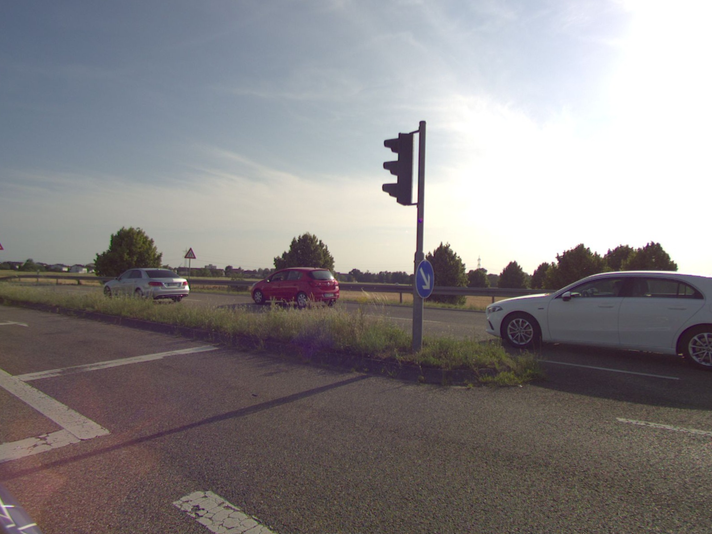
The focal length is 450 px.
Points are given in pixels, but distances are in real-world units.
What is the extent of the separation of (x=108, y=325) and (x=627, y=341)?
11623 mm

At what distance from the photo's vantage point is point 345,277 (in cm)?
1684

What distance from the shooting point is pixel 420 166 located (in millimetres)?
7061

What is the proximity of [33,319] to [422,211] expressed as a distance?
12149 millimetres

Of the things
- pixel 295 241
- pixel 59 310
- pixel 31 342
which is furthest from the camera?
pixel 295 241

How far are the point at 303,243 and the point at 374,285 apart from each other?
17755 mm

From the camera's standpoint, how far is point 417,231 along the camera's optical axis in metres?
7.03

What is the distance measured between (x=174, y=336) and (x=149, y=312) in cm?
305

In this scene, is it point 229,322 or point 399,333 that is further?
point 229,322

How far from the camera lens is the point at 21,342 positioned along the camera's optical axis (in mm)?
8870

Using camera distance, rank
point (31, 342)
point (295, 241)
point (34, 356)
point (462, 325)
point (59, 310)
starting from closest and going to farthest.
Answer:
point (34, 356) < point (31, 342) < point (462, 325) < point (59, 310) < point (295, 241)

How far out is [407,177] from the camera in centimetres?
718

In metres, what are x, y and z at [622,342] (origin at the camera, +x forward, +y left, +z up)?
(7.32, -4.30, -1.19)

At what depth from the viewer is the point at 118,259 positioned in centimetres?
3922

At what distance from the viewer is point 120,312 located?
1250 cm

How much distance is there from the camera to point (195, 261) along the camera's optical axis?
98.7 feet

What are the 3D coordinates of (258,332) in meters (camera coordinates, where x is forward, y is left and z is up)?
(8.43, 1.86, -1.21)

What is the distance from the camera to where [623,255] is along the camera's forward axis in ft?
221

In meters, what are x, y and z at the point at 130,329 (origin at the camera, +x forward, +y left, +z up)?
(10.80, 5.55, -1.48)

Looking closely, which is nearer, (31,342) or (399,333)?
(399,333)

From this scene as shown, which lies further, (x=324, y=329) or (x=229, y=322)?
(x=229, y=322)

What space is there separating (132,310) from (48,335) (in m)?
3.00

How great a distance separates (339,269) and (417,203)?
9.56m
